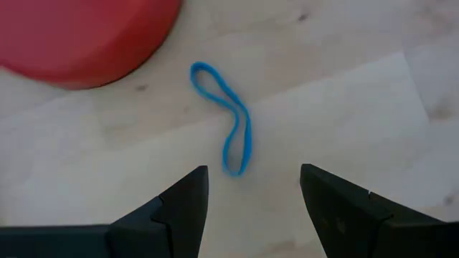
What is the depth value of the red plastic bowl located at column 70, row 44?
12.6 centimeters
